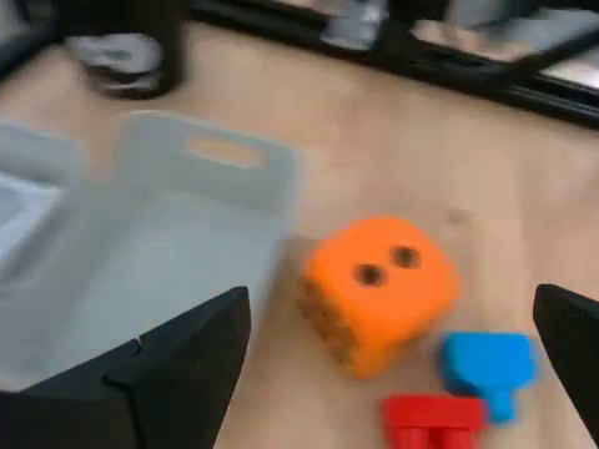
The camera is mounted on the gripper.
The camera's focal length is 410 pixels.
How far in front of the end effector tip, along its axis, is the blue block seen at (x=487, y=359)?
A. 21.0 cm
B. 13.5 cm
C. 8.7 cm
B
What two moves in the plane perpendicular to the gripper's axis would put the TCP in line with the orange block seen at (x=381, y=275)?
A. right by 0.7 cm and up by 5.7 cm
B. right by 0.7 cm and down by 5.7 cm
B
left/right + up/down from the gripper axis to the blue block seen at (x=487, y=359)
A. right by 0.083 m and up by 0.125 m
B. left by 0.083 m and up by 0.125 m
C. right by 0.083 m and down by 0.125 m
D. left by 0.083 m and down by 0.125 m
C
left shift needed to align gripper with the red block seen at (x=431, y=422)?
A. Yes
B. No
B
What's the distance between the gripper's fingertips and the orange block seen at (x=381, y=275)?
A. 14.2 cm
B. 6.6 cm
A
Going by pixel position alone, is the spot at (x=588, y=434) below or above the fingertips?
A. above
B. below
B
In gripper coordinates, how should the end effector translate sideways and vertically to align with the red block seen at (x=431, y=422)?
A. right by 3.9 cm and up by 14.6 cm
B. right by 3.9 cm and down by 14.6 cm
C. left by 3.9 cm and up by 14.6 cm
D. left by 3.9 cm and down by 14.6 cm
B
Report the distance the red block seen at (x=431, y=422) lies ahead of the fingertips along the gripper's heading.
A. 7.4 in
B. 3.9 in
B
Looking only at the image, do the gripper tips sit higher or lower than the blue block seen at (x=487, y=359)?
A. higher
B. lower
A
